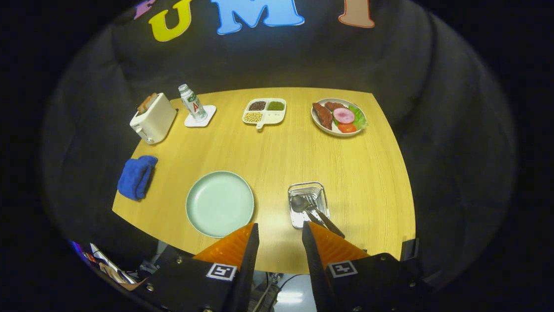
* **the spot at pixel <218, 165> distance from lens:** 19.3 inches
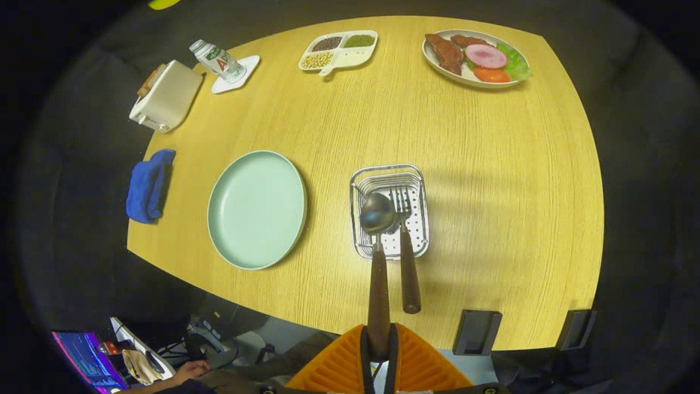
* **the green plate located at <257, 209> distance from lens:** 15.5 inches
